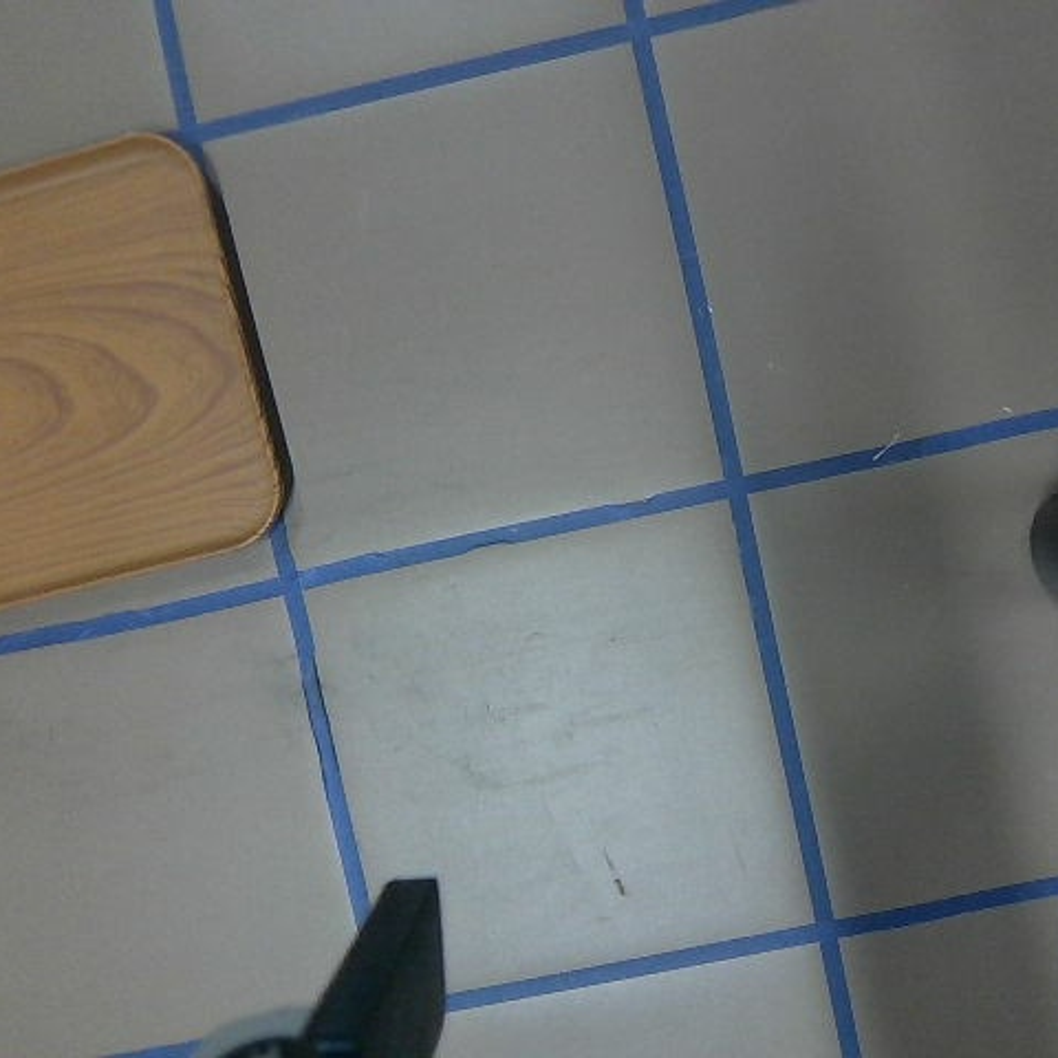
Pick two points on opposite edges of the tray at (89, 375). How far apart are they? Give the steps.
True size: about 21.9 cm
Edge pixels: (29, 166), (131, 572)
Size in the image = sqrt((131 - 29)^2 + (572 - 166)^2) = 419 px
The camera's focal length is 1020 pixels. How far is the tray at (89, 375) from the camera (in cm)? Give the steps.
Depth = focal length * true size / size in the image = 1020 * 21.9 / 419 = 53.3 cm
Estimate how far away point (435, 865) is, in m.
0.546
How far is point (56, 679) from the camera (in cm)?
54.9
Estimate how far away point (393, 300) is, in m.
0.534
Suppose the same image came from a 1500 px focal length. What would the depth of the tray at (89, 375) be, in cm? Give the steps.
Depth = focal length * true size / size in the image = 1500 * 21.9 / 419 = 78.4 cm
